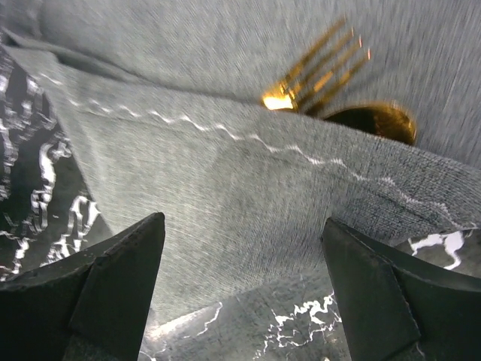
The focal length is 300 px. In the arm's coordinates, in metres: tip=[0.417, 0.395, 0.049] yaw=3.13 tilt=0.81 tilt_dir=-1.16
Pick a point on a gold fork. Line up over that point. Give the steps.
Gold fork: at (301, 93)
Spot straight below the gripper: (258, 210)
Offset right in the picture ≈ 0.024 m
Offset up in the picture ≈ 0.065 m
Picture right, in the arm's axes = (cos(yaw), sin(yaw)) = (cos(3.13), sin(3.13)) = (-1.000, 0.012)
Picture up, in the arm's axes = (-sin(yaw), cos(yaw)) = (-0.012, -1.000)
Move = offset right * picture right + offset up * picture up = 0.024 * (-1.000, 0.012) + 0.065 * (-0.012, -1.000) = (-0.025, -0.065) m
Target = tip + move = (0.417, 0.395) + (-0.025, -0.065) = (0.392, 0.330) m
Distance to move = sqrt((-0.025)^2 + (-0.065)^2) = 0.070 m
Already lined up (within 0.02 m)? 0.070 >= 0.02, so no
